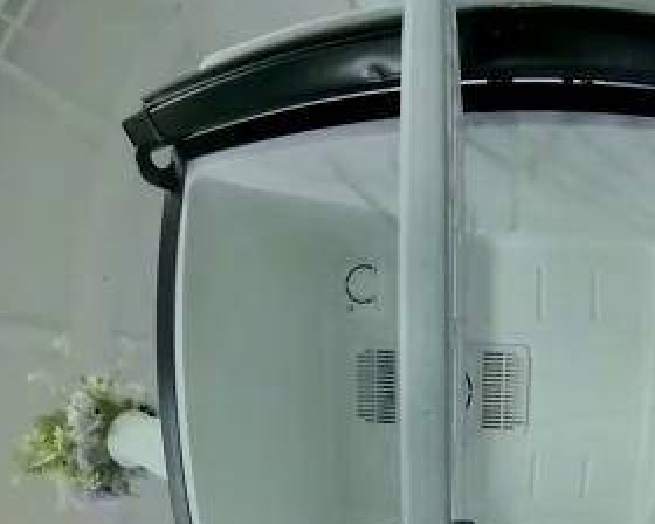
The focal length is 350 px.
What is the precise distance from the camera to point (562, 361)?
29.4cm

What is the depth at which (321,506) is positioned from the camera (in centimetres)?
33.9

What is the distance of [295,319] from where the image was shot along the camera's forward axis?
1.165ft

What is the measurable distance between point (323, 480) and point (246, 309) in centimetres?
21.4

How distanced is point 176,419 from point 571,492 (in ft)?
1.270

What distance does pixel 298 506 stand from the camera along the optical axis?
30.9cm

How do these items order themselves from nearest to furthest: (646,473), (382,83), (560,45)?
1. (560,45)
2. (382,83)
3. (646,473)

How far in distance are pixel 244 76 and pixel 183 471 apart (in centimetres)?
25.8

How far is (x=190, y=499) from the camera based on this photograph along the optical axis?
22.9cm

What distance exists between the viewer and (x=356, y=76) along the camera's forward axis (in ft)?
0.610

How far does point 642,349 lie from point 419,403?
0.348 metres

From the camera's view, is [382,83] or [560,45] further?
[382,83]

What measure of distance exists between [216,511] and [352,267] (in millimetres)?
283

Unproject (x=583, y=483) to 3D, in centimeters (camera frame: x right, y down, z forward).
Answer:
(26.0, 22.8, 25.4)

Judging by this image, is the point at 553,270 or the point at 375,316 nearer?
the point at 553,270

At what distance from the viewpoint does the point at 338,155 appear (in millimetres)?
234

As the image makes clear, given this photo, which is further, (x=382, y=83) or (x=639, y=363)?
(x=639, y=363)

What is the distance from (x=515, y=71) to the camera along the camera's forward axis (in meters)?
0.153

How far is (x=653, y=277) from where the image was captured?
10.36 inches

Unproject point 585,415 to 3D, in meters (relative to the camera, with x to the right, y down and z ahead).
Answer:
(0.259, 0.150, 0.270)

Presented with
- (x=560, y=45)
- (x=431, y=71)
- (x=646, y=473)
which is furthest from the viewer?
(x=646, y=473)

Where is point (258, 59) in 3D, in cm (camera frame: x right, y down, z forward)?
(-4.3, -11.5, 20.6)

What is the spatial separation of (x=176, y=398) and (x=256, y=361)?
0.076m
